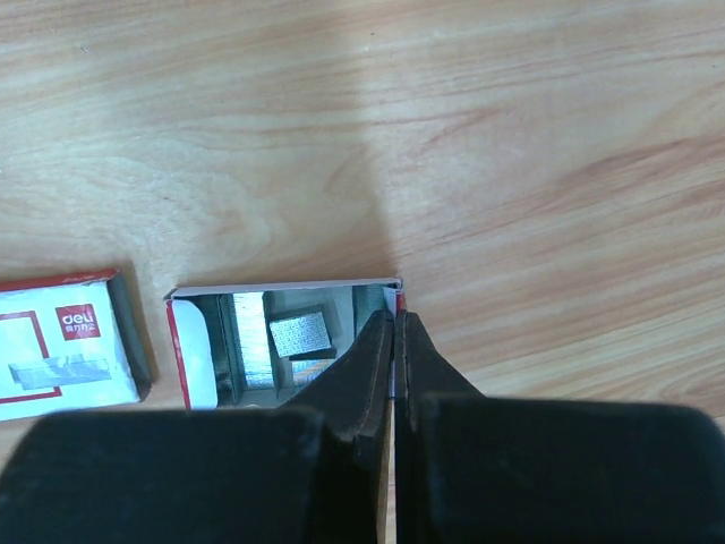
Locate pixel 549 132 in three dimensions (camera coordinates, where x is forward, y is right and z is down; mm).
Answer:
(142, 56, -42)

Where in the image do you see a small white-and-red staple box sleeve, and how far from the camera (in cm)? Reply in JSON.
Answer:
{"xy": [19, 351], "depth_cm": 14.3}

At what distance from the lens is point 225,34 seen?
0.129m

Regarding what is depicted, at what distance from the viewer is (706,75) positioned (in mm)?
139

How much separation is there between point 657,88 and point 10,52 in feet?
0.586

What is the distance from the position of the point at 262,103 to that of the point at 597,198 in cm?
10.6

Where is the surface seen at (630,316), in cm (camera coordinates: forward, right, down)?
(16.3, 9.3, 1.6)

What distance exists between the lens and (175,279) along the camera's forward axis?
14.9cm

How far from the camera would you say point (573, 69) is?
0.137 meters

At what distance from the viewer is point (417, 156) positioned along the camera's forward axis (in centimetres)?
14.2

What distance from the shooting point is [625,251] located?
0.155 metres

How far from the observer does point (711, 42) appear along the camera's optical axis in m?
0.136

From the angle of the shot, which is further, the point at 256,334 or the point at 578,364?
the point at 578,364

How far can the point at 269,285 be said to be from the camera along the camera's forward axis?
14.8 cm

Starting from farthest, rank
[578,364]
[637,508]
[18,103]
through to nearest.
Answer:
[578,364] > [18,103] > [637,508]

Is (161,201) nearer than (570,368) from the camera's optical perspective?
Yes

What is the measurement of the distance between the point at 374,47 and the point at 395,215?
47 mm

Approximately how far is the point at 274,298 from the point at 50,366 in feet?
0.219
